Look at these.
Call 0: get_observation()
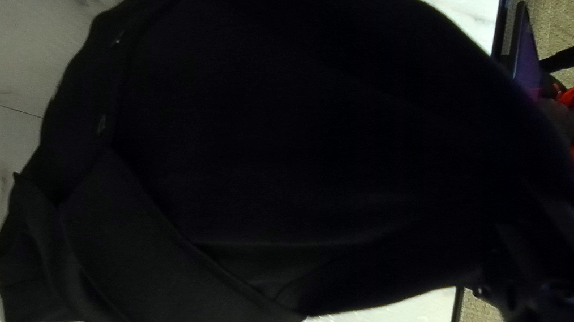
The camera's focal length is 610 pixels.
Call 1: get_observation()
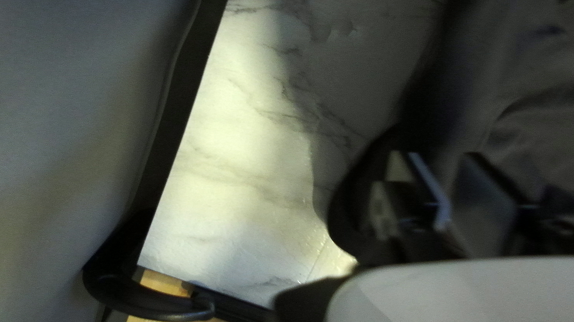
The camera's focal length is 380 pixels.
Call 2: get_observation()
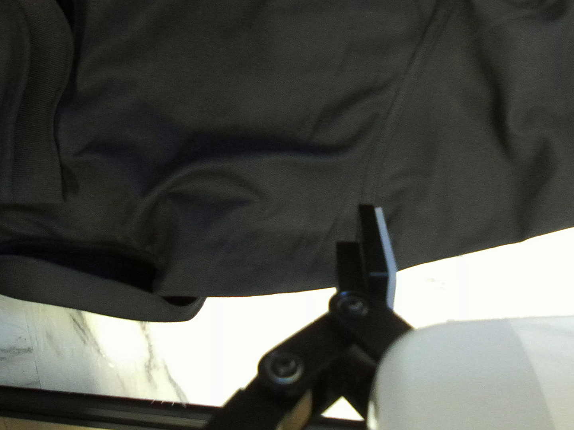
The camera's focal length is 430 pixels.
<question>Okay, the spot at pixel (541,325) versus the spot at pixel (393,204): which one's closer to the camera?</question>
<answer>the spot at pixel (541,325)</answer>
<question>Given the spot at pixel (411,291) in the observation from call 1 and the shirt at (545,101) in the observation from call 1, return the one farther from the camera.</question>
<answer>the shirt at (545,101) in the observation from call 1</answer>
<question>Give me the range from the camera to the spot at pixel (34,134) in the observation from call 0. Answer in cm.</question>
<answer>47.5 centimetres</answer>
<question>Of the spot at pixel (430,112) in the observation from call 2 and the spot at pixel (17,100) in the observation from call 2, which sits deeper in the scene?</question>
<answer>the spot at pixel (17,100) in the observation from call 2</answer>
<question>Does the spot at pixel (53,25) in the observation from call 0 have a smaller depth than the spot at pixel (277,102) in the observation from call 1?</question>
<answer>no</answer>
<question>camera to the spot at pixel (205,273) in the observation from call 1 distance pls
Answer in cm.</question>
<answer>36.4 centimetres</answer>
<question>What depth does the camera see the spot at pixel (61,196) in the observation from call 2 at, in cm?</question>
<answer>29.9 centimetres</answer>
